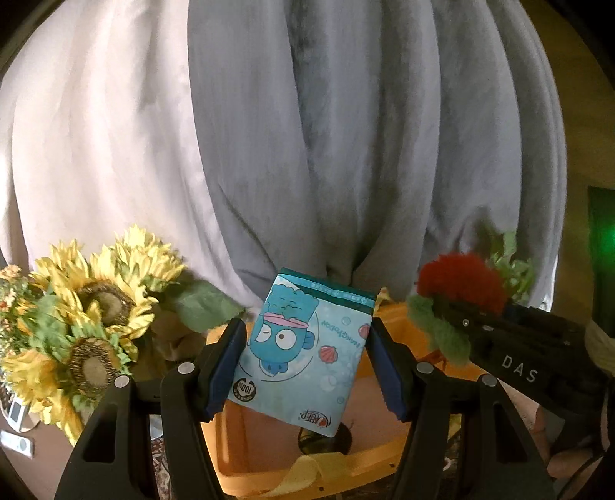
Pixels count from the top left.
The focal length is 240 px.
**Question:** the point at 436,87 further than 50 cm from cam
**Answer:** no

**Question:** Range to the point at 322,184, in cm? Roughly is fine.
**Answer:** 29

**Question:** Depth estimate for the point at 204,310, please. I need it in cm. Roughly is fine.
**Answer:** 26

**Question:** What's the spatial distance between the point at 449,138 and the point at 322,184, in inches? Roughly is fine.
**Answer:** 10

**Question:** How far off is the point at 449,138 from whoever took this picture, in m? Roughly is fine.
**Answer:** 0.30

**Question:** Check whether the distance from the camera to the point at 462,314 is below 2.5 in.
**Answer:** no

